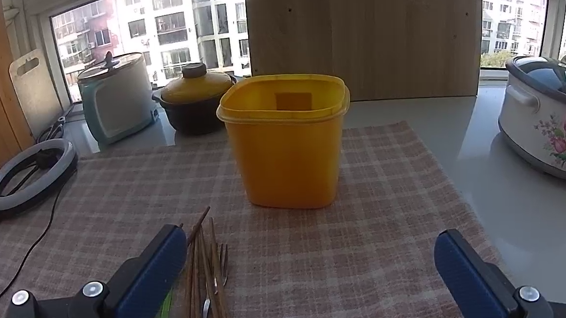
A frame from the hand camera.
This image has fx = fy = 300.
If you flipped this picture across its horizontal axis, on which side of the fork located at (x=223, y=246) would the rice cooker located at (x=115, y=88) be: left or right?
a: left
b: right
a
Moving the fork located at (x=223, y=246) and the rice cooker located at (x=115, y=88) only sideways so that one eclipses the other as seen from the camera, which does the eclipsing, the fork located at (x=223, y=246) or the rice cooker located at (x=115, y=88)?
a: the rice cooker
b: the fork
b
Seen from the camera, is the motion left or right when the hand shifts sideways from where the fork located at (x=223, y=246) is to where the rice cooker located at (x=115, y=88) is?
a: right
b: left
b
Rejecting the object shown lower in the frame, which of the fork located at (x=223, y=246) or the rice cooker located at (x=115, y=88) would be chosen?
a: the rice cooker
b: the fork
a
